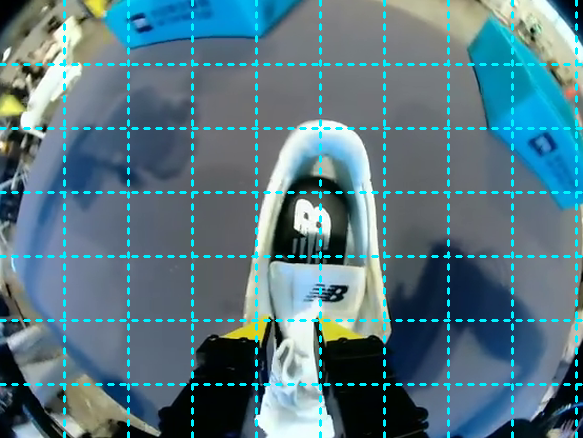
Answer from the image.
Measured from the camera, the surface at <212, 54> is 26.8 cm away.
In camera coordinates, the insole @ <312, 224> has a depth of 17.8 cm.
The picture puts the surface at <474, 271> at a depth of 20.7 cm.
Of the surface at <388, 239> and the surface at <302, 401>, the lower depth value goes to the surface at <302, 401>.
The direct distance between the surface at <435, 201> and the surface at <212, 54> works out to 38.7 cm.
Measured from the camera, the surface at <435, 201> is 22.2 cm away.
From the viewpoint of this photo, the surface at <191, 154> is 23.5 cm away.
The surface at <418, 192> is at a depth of 22.4 cm.
